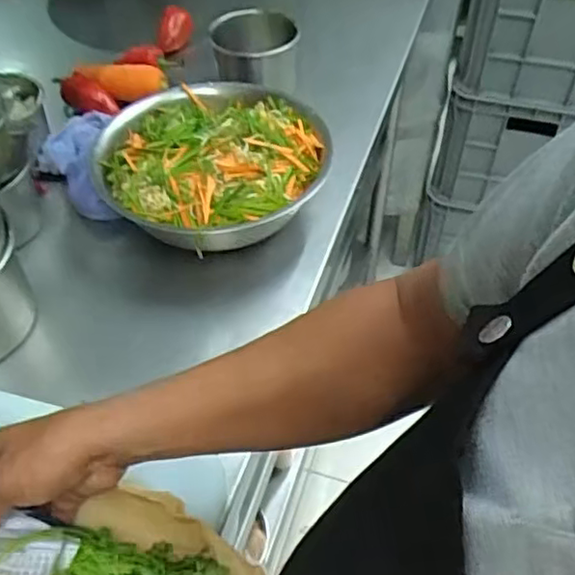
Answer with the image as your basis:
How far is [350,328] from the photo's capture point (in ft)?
1.292

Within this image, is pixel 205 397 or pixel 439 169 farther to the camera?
pixel 439 169

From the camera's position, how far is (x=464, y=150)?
4.568ft

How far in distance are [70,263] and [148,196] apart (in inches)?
5.18

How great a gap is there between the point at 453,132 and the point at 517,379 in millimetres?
1241

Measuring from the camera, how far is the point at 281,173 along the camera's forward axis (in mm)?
681

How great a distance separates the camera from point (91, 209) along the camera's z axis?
719mm

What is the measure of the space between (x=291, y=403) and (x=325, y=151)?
0.366 m

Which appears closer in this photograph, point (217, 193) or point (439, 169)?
point (217, 193)

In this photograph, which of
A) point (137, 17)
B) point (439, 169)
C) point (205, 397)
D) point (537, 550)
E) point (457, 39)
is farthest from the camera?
point (439, 169)

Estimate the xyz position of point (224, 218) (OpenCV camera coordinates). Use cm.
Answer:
(-6.3, -6.8, 63.9)

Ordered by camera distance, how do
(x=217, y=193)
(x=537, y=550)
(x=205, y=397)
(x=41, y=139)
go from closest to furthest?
1. (x=537, y=550)
2. (x=205, y=397)
3. (x=217, y=193)
4. (x=41, y=139)

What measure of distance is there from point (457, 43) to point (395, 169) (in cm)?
30.1

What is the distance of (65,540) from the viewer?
0.408 metres

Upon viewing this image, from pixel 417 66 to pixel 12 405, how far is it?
40.54 inches

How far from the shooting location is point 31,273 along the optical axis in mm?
684

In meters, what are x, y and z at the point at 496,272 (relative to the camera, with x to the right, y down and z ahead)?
(0.099, -0.007, 0.306)

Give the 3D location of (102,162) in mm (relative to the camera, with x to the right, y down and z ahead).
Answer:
(-197, -133, 688)

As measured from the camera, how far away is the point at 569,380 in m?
0.200

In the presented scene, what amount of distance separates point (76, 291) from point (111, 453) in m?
0.328

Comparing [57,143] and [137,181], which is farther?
[57,143]

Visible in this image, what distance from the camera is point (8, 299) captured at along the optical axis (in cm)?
60.9

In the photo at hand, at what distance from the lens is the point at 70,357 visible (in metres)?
0.664
